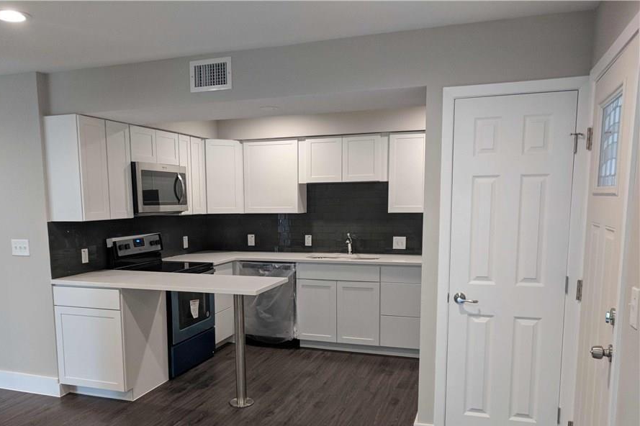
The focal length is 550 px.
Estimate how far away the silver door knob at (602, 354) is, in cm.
217.9
